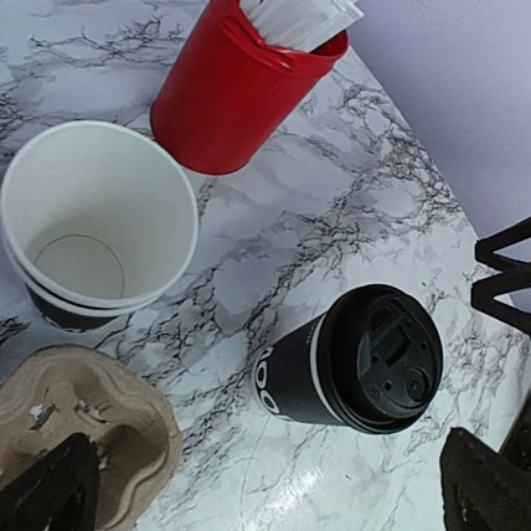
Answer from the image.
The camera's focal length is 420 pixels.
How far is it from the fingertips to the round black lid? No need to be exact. 14 centimeters
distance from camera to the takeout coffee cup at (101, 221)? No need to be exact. 25 centimeters
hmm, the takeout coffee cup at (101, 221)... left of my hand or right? Left
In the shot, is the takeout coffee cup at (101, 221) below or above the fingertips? Above
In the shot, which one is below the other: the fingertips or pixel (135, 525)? Pixel (135, 525)
